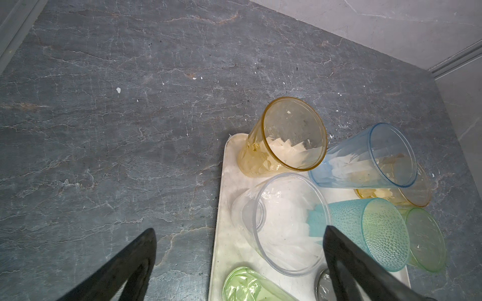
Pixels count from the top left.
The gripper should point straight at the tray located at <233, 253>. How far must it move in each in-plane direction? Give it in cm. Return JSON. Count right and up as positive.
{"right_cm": -1.1, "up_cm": -17.1}
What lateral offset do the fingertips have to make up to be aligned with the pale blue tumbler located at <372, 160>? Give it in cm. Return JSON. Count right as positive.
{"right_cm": 16.6}
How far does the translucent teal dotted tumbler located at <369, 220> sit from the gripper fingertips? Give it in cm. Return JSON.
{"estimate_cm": 20.2}
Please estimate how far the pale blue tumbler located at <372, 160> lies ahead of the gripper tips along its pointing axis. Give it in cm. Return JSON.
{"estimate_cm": 11.8}
